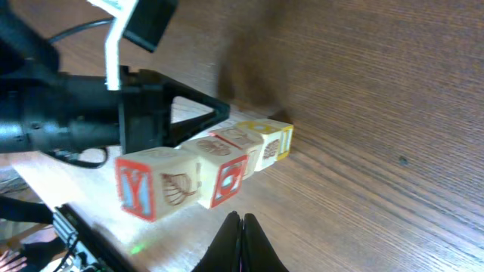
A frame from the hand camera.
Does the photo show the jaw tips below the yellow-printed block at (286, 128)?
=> yes
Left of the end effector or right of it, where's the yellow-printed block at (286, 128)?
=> right
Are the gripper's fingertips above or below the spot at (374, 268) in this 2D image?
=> above
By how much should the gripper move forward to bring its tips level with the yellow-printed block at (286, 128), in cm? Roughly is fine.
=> 13
